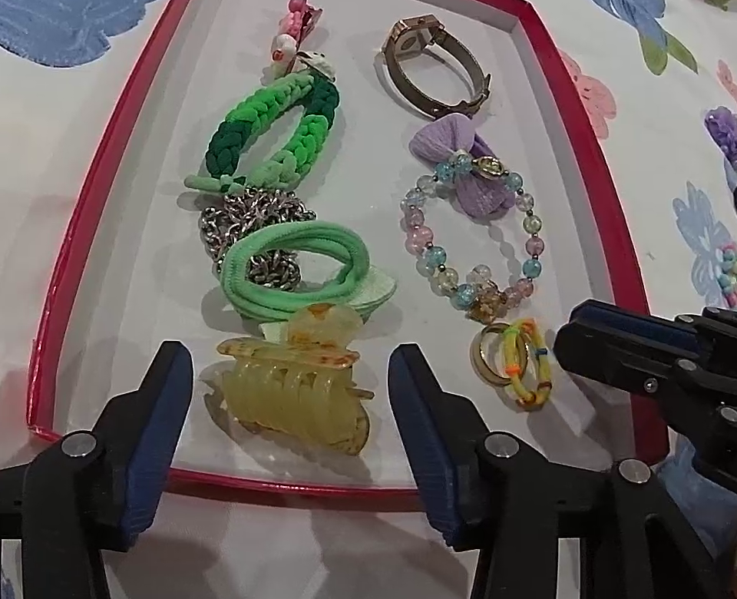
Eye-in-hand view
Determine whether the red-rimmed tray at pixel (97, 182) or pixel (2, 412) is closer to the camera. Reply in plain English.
Looking at the red-rimmed tray at pixel (97, 182) and pixel (2, 412), the camera sits closer to pixel (2, 412).
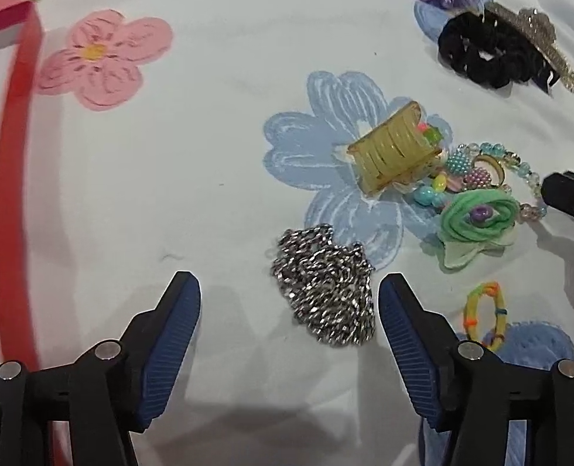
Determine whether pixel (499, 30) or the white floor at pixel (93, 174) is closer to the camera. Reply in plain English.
Looking at pixel (499, 30) and the white floor at pixel (93, 174), the camera sits closer to the white floor at pixel (93, 174).
